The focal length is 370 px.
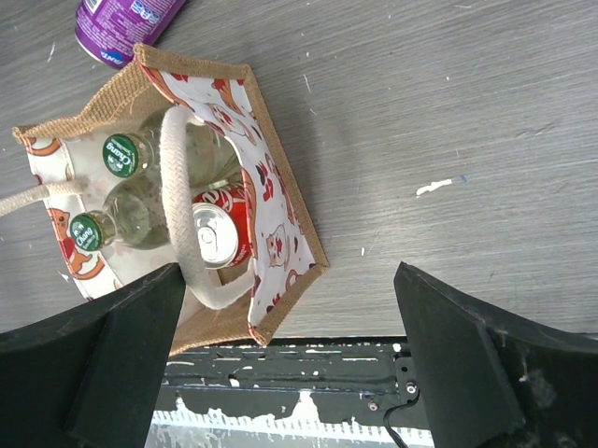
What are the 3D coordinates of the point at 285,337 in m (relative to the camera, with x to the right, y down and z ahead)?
(-0.010, 0.127, 0.426)

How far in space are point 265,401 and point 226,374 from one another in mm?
60

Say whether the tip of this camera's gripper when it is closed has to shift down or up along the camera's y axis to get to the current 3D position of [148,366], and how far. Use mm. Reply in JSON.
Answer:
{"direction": "down", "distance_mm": 26}

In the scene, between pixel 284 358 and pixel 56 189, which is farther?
pixel 284 358

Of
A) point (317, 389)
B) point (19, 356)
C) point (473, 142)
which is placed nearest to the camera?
point (19, 356)

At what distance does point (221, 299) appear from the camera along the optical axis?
0.595 feet

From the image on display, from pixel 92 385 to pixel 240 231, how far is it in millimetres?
195

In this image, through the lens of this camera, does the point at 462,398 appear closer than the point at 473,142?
Yes

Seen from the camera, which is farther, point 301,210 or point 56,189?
point 301,210

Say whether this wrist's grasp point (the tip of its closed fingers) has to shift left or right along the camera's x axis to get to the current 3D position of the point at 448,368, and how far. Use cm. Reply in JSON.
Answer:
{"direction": "right", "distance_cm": 4.4}

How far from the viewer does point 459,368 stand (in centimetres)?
9.2

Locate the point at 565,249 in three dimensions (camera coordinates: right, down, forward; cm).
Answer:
(23.3, 1.8, 31.1)

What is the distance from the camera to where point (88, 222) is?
24.7 centimetres

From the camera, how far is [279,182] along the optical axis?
327mm

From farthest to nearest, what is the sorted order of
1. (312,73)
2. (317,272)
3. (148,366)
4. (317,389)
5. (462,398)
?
(317,389), (317,272), (312,73), (148,366), (462,398)

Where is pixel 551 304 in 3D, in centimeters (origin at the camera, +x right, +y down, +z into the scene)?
(23.2, 6.9, 32.6)

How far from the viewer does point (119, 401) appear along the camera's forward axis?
0.10m

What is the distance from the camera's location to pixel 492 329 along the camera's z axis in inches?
3.12

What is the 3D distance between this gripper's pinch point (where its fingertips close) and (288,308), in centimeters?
15.0

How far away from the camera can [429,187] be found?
0.33 metres

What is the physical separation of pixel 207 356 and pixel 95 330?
415 mm

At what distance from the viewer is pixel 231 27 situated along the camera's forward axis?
350 mm

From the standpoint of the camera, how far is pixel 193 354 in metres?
0.48

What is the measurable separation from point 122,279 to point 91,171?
97mm

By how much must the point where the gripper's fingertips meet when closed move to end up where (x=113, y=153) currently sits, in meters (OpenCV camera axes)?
(-0.109, -0.064, 0.075)

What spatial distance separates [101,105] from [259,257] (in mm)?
148
